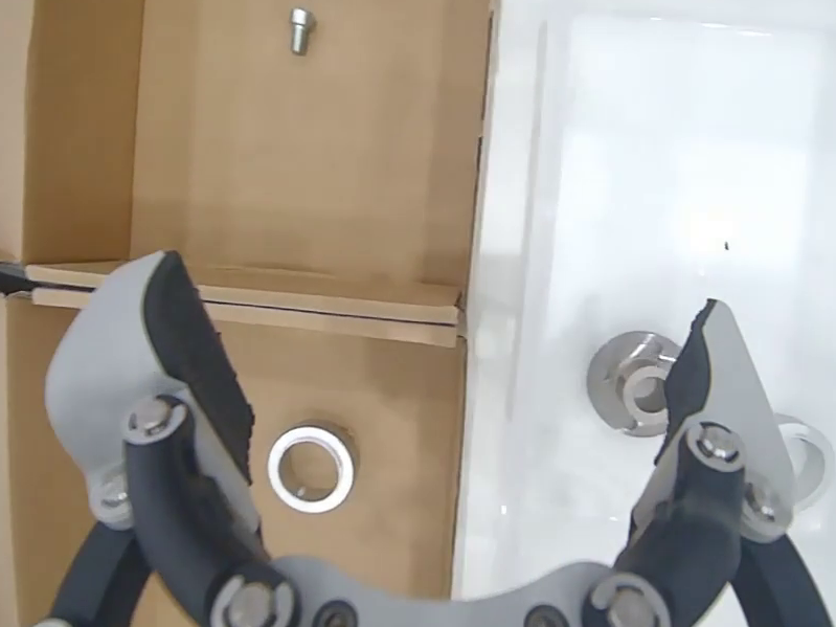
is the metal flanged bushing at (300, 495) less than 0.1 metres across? yep
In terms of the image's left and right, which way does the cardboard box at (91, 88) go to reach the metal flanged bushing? right
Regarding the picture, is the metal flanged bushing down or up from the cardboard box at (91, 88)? down
